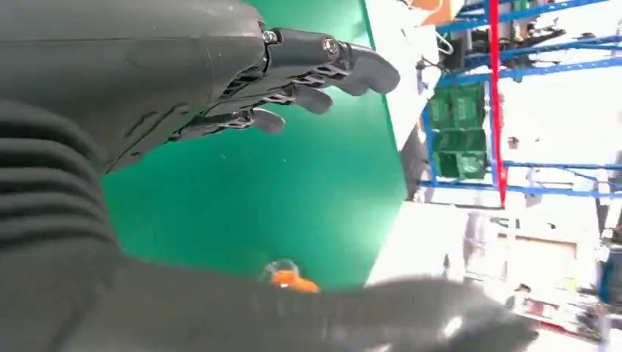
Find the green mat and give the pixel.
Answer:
(257, 199)

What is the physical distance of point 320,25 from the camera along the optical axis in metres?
0.626

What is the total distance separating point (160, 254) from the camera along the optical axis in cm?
38.4

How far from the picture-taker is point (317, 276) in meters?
0.661

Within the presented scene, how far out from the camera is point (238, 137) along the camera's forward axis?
47.9 centimetres
